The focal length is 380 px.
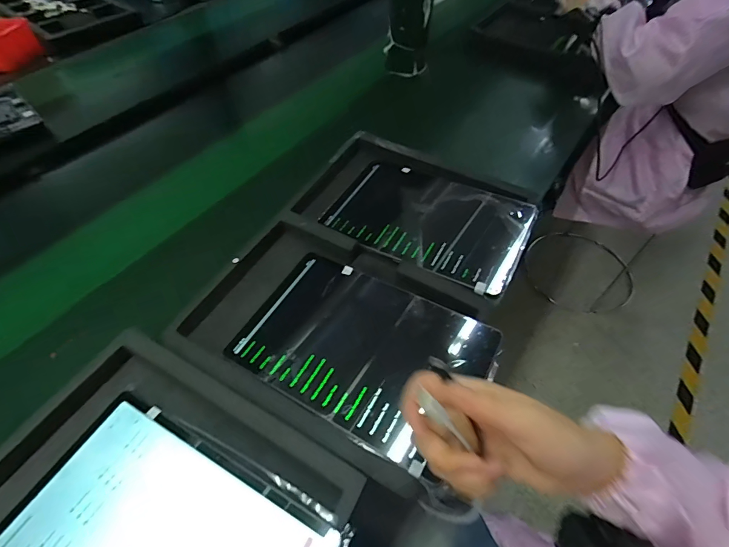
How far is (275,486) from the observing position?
0.32 m

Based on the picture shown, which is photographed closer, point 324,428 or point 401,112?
point 324,428

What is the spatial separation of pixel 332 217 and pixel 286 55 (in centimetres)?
94.6

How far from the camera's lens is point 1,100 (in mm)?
732

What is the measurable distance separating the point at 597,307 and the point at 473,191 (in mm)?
1086

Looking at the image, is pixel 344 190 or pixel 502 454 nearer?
pixel 502 454

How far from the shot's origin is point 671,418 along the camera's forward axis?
1123 millimetres

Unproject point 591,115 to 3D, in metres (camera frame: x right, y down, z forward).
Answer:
(0.444, -0.308, 0.750)

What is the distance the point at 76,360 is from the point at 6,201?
0.39 meters

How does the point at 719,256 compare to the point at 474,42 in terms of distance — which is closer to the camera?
the point at 474,42

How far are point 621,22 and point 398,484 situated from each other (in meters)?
0.78

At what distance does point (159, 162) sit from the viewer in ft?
2.87

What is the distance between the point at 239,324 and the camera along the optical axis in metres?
0.44

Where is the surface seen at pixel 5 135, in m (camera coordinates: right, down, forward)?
(-0.631, -0.243, 0.675)

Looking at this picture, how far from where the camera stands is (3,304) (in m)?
0.48

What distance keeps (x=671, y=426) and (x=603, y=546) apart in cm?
112.8

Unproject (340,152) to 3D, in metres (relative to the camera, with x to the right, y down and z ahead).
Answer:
(-0.036, -0.185, 0.586)

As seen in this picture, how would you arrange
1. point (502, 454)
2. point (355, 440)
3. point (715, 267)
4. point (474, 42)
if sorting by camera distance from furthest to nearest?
point (715, 267)
point (474, 42)
point (355, 440)
point (502, 454)

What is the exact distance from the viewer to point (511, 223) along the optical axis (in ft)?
1.64

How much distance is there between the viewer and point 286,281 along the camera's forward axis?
47.3 cm

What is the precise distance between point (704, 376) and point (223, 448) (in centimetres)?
146.9

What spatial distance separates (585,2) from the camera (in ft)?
2.31

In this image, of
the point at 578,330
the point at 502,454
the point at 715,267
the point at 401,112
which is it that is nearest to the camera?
the point at 502,454
